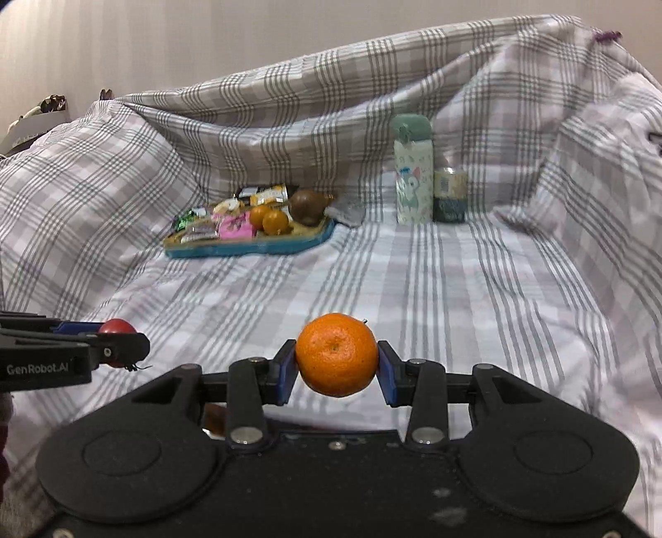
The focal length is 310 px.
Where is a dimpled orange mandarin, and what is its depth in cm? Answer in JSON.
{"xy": [336, 354], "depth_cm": 12.2}
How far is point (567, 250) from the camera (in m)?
0.36
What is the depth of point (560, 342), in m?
0.21
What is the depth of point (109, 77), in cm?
54.5
